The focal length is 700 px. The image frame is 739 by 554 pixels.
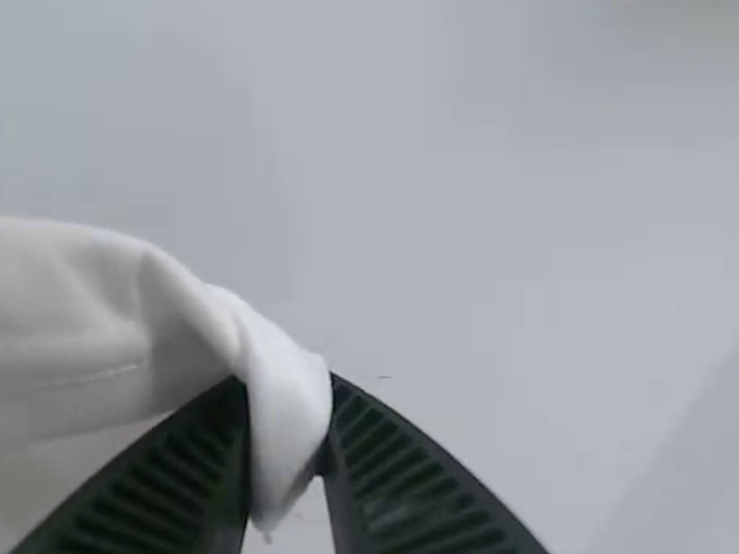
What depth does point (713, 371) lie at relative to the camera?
0.361 meters

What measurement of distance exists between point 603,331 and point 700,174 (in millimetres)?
124

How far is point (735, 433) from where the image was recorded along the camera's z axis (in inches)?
13.48

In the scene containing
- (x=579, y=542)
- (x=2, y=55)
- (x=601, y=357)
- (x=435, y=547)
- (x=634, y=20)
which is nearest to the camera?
(x=435, y=547)

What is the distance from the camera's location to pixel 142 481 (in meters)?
0.095

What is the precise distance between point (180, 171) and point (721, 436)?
28.5cm

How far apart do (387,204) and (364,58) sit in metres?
0.081

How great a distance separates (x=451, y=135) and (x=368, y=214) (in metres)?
0.074

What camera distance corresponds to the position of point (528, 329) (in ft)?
1.264

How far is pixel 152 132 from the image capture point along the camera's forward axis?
1.030 ft

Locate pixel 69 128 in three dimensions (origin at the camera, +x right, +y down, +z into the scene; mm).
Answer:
(-128, -63, 292)

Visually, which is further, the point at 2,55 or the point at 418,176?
the point at 418,176

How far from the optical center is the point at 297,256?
37.2 centimetres

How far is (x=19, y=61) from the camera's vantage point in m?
0.275

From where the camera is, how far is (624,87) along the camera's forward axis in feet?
1.518

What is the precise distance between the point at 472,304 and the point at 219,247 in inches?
5.68

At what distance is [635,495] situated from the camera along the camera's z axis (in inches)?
13.23

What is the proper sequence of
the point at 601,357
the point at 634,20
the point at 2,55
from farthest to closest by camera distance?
the point at 634,20, the point at 601,357, the point at 2,55

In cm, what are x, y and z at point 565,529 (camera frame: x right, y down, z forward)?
(9.0, 11.6, 33.1)

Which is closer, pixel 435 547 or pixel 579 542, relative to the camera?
pixel 435 547

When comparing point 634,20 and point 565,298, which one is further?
point 634,20

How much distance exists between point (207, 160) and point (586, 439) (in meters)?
0.229

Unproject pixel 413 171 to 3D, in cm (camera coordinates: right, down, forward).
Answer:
(2.6, -6.1, 40.5)
